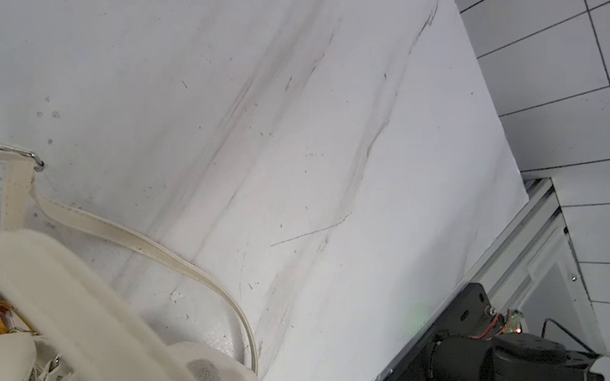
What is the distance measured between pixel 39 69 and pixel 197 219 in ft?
0.492

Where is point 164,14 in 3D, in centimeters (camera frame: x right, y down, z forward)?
(-11.0, -12.8, 32.3)

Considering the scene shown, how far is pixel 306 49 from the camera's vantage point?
406mm

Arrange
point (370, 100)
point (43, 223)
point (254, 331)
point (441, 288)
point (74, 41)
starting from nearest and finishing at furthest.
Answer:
point (43, 223) < point (74, 41) < point (254, 331) < point (370, 100) < point (441, 288)

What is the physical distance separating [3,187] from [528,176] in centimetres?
63.2

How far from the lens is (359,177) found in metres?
0.432

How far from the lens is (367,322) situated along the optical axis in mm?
421

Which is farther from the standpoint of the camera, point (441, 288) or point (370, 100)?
point (441, 288)

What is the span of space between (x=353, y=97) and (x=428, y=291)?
208mm

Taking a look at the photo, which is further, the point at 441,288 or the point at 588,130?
the point at 588,130

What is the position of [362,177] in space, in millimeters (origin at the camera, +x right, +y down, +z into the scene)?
(52, -9, 434)

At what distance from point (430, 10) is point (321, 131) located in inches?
8.03

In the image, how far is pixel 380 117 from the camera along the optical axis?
0.455 m

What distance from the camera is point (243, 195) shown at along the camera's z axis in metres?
0.349

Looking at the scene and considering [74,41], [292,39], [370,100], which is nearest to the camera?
[74,41]

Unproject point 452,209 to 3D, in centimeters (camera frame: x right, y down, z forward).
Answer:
(15.6, 2.3, 51.2)

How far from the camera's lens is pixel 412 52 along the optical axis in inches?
19.41

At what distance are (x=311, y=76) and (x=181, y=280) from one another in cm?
21.2

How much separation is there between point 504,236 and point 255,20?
0.386 m

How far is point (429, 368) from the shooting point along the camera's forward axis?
1.463ft

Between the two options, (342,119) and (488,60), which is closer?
(342,119)

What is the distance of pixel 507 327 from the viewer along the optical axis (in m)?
0.519

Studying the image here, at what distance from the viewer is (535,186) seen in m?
0.636
